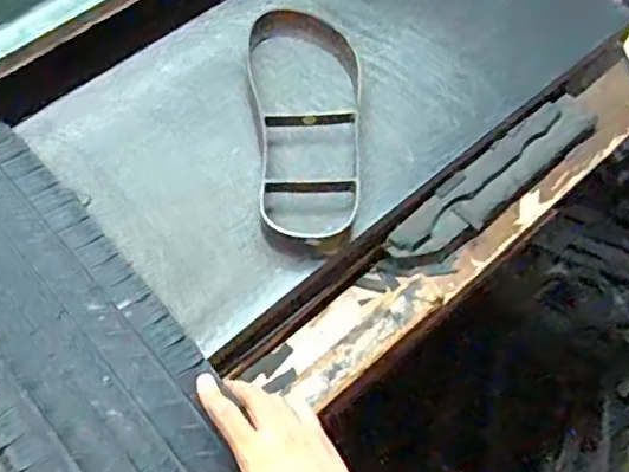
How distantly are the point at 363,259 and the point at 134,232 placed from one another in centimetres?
22.1

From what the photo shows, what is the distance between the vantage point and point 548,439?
1543mm

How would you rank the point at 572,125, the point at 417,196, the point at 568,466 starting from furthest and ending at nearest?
the point at 568,466 > the point at 572,125 > the point at 417,196

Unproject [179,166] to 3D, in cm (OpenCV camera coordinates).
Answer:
(-13.8, -7.0, 70.0)

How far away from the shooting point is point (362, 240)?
679 millimetres

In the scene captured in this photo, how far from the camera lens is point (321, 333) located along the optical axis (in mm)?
696

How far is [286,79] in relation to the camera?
2.533 ft

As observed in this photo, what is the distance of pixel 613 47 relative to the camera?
2.876 ft

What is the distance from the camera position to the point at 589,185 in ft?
5.28

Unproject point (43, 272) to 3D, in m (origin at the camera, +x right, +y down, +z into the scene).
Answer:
(-0.239, 0.032, 0.598)

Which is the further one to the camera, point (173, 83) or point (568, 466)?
point (568, 466)

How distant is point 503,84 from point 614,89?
0.16 metres

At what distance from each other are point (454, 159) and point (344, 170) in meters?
0.12

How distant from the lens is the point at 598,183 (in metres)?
1.63

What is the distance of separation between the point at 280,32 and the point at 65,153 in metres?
0.27

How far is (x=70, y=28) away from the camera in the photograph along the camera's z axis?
0.66 meters

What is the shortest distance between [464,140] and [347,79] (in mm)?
136

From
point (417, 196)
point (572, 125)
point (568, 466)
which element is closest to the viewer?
point (417, 196)

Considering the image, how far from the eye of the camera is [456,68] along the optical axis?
0.79 metres

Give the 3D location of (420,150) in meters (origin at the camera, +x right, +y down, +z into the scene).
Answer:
(0.104, -0.087, 0.737)

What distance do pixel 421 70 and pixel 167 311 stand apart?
38.7 cm

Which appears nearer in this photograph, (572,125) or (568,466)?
(572,125)
